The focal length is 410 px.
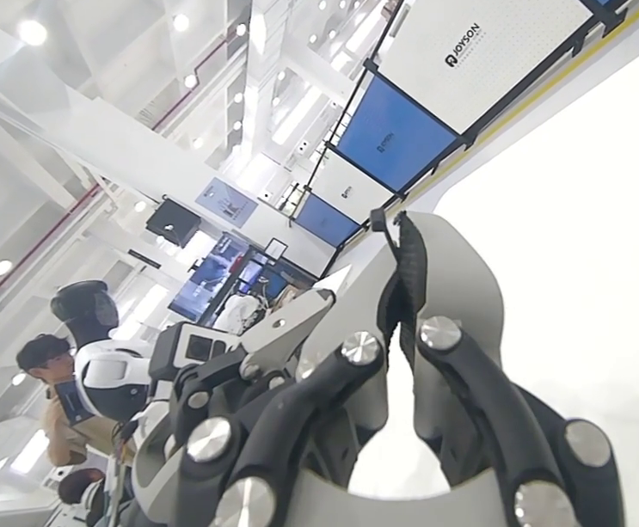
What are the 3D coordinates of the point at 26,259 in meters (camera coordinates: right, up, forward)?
(-3.285, 0.073, 5.398)

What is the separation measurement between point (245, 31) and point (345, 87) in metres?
1.555

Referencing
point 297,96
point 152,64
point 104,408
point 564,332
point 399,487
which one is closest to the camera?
point 564,332

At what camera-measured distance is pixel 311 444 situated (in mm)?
79

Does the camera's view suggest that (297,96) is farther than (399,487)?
Yes

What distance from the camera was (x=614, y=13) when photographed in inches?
65.06

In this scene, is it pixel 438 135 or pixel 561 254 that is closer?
pixel 561 254

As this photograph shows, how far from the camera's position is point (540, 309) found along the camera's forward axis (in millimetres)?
278

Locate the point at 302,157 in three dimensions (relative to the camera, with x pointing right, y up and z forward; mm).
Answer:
(-148, 1646, 6162)

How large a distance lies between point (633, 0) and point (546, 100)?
59.4 cm

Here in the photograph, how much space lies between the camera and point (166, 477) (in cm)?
19.2

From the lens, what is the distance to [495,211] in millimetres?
452

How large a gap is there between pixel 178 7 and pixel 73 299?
434.2 cm

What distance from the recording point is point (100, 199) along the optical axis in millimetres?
5470

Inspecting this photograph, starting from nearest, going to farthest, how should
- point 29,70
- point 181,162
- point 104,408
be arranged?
point 104,408 < point 29,70 < point 181,162

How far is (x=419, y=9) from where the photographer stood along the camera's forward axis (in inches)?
92.90

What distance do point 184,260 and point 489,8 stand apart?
443.5 centimetres

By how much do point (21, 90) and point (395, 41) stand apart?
124.18 inches

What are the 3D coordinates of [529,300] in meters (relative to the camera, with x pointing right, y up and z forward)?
(0.178, -0.031, 0.296)

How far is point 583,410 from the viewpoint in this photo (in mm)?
199

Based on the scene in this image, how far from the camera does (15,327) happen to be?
18.286ft

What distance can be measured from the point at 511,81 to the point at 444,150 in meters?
0.851
